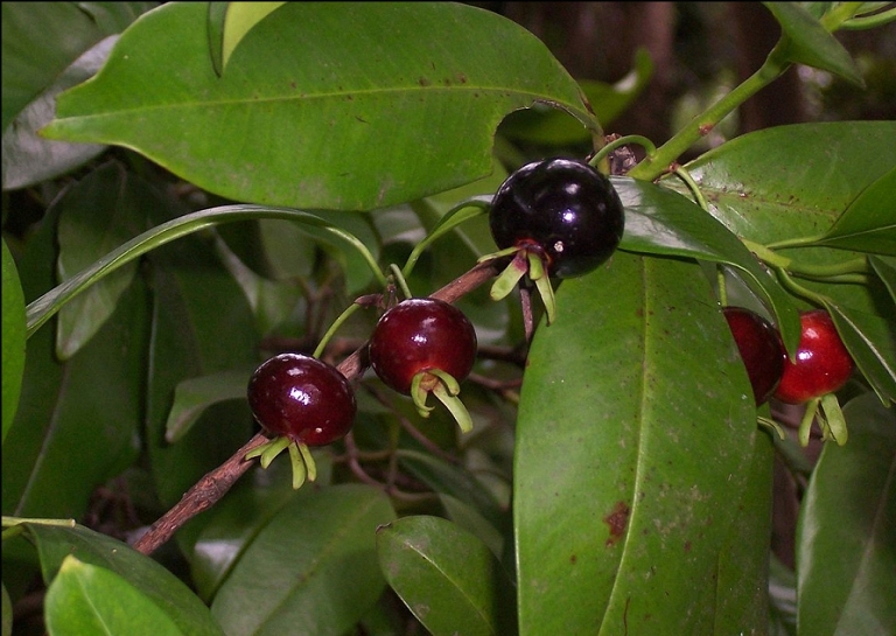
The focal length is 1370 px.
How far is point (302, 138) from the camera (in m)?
0.20
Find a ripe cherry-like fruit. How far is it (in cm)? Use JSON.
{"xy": [559, 215], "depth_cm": 19.5}
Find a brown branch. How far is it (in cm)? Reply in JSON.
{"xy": [239, 465], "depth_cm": 20.3}
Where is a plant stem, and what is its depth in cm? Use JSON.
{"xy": [711, 117], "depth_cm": 22.5}
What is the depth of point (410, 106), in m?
0.21
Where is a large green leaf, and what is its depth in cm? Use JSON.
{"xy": [632, 455], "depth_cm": 19.6}
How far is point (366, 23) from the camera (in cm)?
20.8
